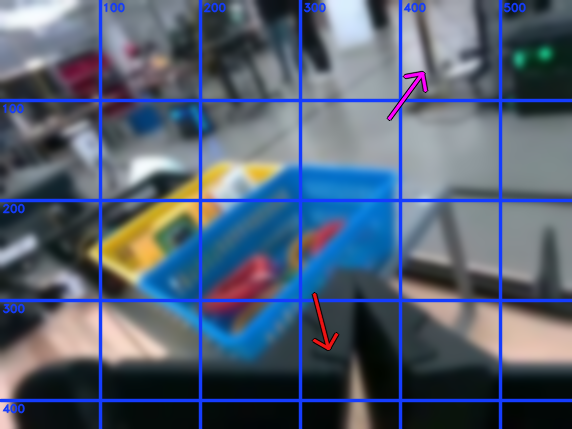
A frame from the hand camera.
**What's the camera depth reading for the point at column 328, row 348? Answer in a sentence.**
The point at column 328, row 348 sits about 0.06 m away.

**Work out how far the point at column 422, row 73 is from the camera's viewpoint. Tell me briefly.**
4.06 m.

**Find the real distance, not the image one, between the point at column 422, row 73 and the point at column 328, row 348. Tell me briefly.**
Roughly 4.53 m in a straight line.

